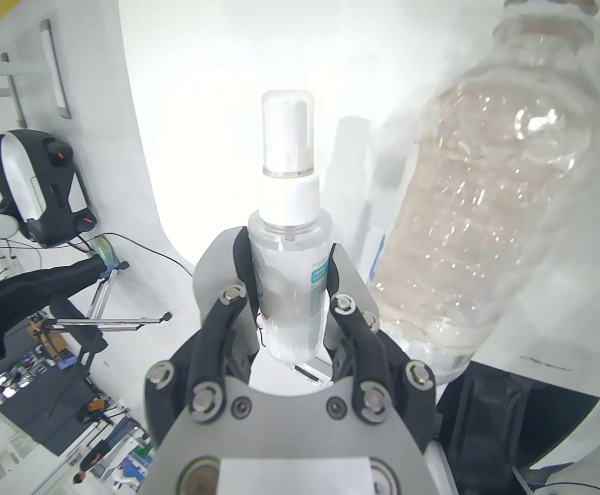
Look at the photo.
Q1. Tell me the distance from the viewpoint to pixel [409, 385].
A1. approximately 6.8 centimeters

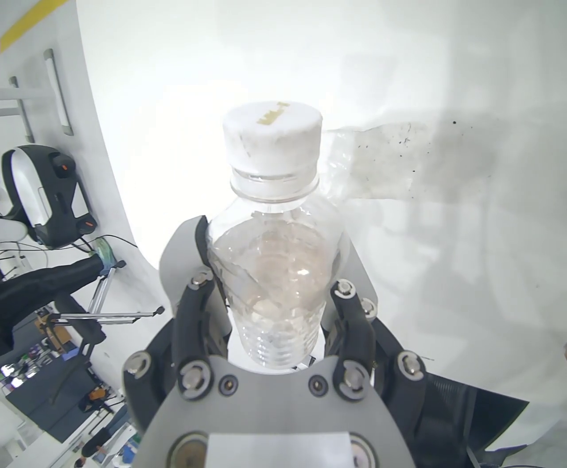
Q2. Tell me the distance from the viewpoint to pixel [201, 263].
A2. approximately 10.1 centimeters

